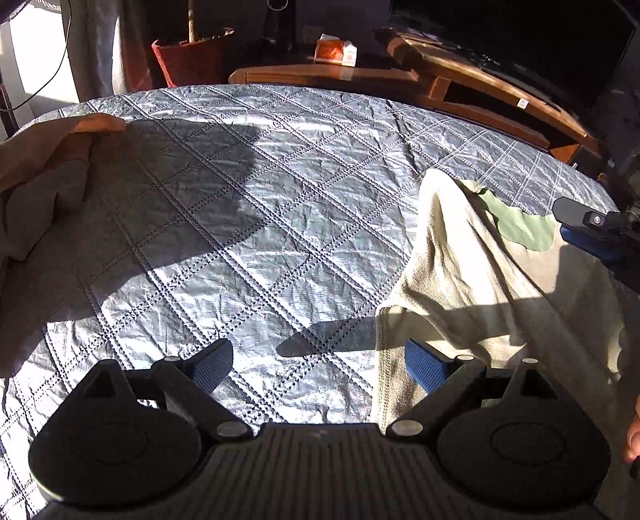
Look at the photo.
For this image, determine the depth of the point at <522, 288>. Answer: It's about 0.225m away.
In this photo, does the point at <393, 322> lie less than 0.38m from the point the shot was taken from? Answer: yes
